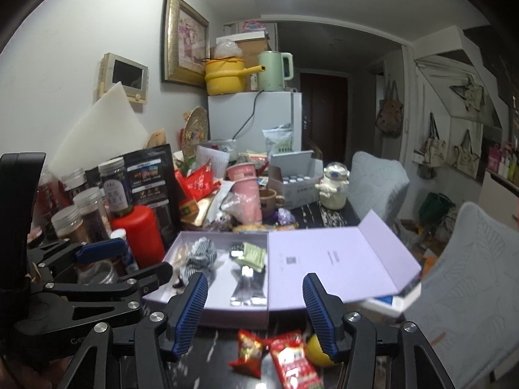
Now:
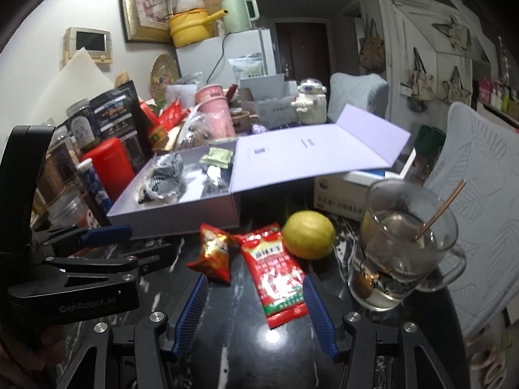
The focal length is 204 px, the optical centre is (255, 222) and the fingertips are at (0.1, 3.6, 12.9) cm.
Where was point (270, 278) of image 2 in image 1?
[292, 376]
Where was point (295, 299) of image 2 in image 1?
out of view
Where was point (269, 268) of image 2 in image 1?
[292, 369]
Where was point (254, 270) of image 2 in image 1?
[280, 371]
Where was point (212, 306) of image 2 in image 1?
out of view
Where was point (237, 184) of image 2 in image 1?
[272, 302]
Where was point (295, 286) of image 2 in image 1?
[311, 385]
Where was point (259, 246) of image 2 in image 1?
[284, 350]
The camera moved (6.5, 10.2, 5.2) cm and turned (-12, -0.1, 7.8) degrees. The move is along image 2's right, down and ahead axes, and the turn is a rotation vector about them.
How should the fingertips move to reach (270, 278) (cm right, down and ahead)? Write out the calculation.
Match in image 1: (292, 376)
Lens distortion: too large to triangulate
Estimated depth ≈ 21.4 cm
Right of the camera = (x − centre x) × depth / focal length = (270 − 255) × 21.4 / 204 = 1.6 cm
Down from the camera = (y − centre y) × depth / focal length = (278 − 222) × 21.4 / 204 = 5.9 cm
From the fingertips = (right, down, depth) − fingertips = (1.6, 5.9, 21.4) − (0.1, 3.6, 12.9) = (1.5, 2.3, 8.5) cm
Is that point where the fingertips would close? no
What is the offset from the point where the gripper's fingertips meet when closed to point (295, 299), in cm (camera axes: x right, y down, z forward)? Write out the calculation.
Match in image 1: out of view, so can't triangulate
Estimated depth ≈ 19.1 cm
Right of the camera ≈ 4.0 cm
Down from the camera ≈ 7.7 cm
From the fingertips = (right, down, depth) − fingertips = (4.0, 7.7, 19.1) − (0.1, 3.6, 12.9) = (3.9, 4.1, 6.2) cm
Is that point where the fingertips would close? no
